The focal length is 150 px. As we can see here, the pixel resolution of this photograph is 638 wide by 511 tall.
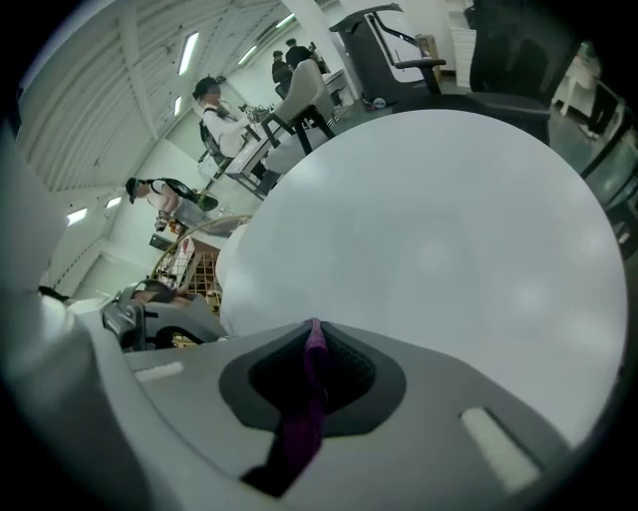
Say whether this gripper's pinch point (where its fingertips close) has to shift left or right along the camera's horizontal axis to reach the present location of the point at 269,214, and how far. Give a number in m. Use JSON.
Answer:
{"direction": "left", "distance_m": 0.067}

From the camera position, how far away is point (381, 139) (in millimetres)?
161

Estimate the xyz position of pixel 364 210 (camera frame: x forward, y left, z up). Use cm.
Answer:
(14.6, -4.7, 4.2)

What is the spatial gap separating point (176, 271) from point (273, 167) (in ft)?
3.873

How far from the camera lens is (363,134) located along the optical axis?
0.180 m

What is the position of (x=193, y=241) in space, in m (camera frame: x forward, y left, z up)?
(1.092, 1.069, 0.092)

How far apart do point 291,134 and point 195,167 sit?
240.77 inches

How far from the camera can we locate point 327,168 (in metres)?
0.193

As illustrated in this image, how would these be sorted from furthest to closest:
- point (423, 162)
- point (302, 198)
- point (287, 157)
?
point (287, 157) → point (302, 198) → point (423, 162)

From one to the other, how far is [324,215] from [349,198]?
34 mm

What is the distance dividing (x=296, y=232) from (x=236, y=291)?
12.8 centimetres

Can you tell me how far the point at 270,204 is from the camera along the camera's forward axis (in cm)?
23.1

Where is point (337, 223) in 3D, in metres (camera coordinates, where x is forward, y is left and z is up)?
(0.157, -0.021, 0.030)

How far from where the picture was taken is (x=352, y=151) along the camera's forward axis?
0.590 ft

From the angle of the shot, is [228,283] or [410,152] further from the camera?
[228,283]

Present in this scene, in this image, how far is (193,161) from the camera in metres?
4.304

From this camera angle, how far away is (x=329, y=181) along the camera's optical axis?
0.599ft

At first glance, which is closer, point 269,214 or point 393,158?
point 393,158

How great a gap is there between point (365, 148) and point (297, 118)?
58.2 centimetres

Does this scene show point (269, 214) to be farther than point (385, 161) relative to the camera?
Yes

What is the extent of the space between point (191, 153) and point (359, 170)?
7.366m

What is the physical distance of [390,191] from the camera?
0.449ft

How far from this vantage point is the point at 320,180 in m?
0.191

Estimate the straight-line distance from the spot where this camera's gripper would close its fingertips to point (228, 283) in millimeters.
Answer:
178

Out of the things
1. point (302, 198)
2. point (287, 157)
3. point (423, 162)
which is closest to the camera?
point (423, 162)

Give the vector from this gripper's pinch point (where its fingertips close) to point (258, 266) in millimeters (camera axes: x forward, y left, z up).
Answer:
(91, 73, 32)
